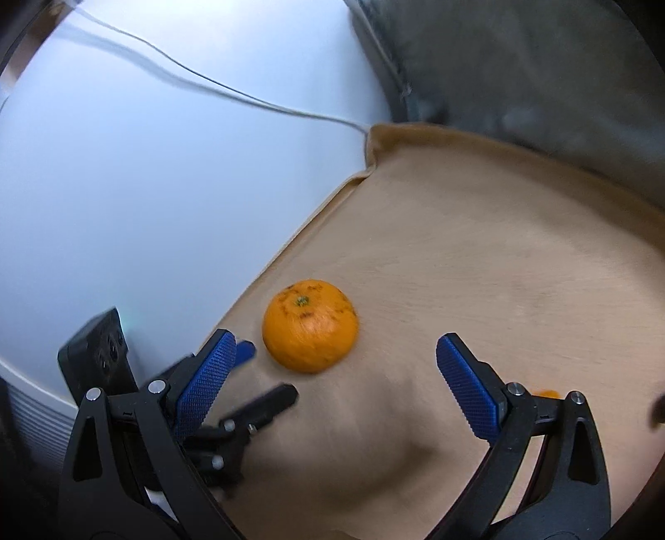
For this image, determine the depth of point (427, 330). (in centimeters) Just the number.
16.3

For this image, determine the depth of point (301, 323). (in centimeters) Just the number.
16.4

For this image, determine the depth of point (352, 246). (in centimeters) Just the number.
23.9

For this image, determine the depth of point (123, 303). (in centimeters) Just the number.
18.6

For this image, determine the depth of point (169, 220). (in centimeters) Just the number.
19.0

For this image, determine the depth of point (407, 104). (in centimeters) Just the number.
23.4

